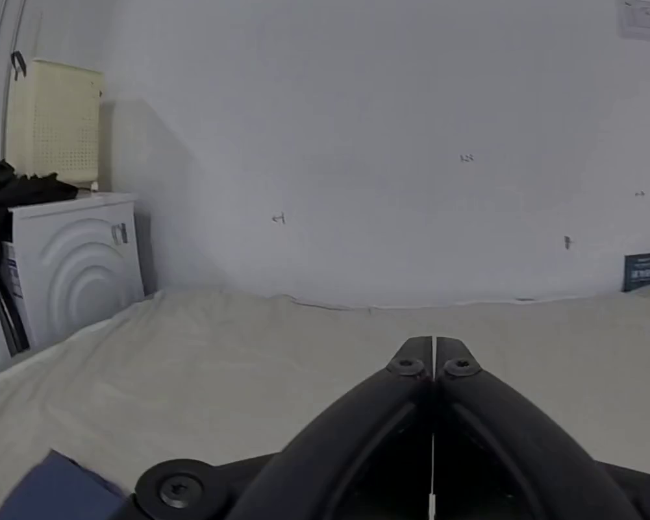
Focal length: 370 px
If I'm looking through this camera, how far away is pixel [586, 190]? 950 mm.
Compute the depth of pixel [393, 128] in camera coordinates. 1104 mm.
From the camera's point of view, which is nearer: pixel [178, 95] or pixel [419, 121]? Pixel [419, 121].
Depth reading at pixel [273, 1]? 1130 mm.
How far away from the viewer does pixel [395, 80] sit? 1063 mm.
